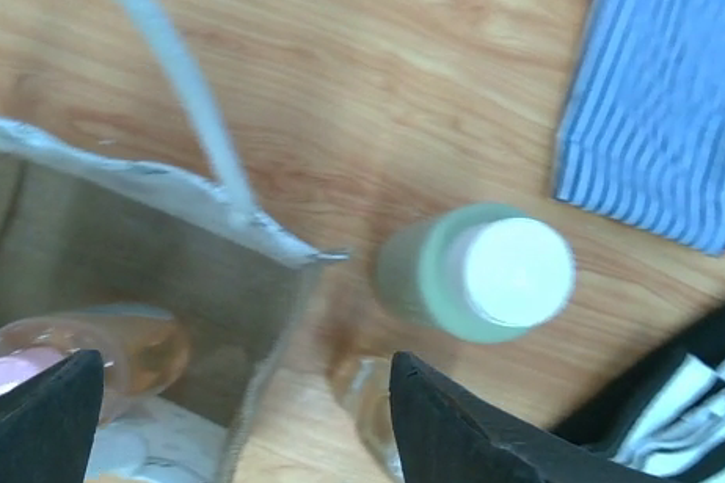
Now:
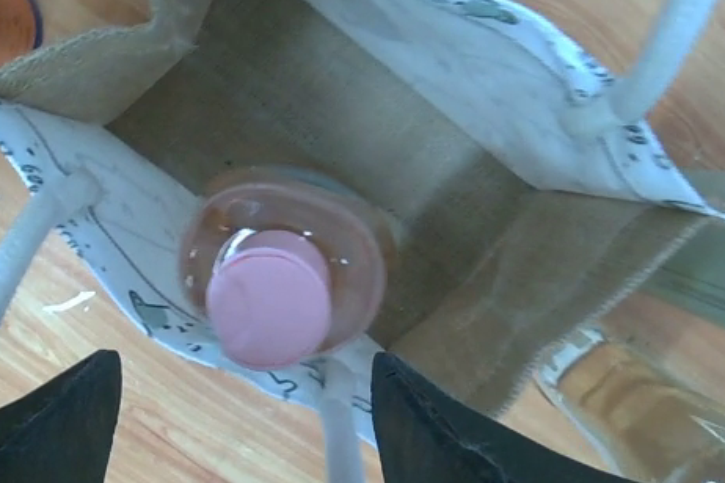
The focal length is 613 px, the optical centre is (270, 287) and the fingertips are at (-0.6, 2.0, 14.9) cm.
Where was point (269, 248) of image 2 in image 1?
[2, 358]
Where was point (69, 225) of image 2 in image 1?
out of view
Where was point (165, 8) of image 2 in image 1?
out of view
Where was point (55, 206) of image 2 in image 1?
out of view
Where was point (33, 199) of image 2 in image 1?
out of view
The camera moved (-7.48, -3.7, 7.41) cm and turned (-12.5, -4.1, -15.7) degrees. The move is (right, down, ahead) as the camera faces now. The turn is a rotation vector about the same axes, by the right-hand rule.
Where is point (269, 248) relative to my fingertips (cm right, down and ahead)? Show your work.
Match in image 1: (2, 358)
Lens distortion: small
Corrected for the turn = (2, 358) rotated by (12.5, 4.1, 15.7) degrees = (59, 157)
Disparity in x = 59 − 269 = -210 px
Pixels from centre = 59 − 270 = -211 px
Depth = (focal length × move right − pixels from centre × move ahead) ÷ disparity = (613 × (-7.48) − (-211) × 7.41) ÷ (-210) = (-4585.24 − (-1563.51)) ÷ (-210) = -3021.73 ÷ (-210) = 14.4 cm
Right of the camera = (x − centre x) × depth ÷ focal length = (269 − 270) × 14.4 ÷ 613 = 0.0 cm
Down from the camera = (y − centre y) × depth ÷ focal length = (248 − 287) × 14.4 ÷ 613 = -0.9 cm
Offset = (right, down, depth) − fingertips = (0.0, -0.9, 14.4) − (-0.6, 2.0, 14.9) = (0.6, -2.9, -0.5) cm
Is that point where the fingertips would close? no
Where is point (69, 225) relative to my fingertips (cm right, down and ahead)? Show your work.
Match in image 1: out of view, so can't triangulate
Estimated depth ≈ 19.4 cm
Right of the camera = (x − centre x) × depth ÷ focal length = (69 − 270) × 19.4 ÷ 613 = -6.4 cm
Down from the camera = (y − centre y) × depth ÷ focal length = (225 − 287) × 19.4 ÷ 613 = -2.0 cm
Offset = (right, down, depth) − fingertips = (-6.4, -2.0, 19.4) − (-0.6, 2.0, 14.9) = (-5.8, -4.0, 4.5) cm
Is that point where the fingertips would close? no
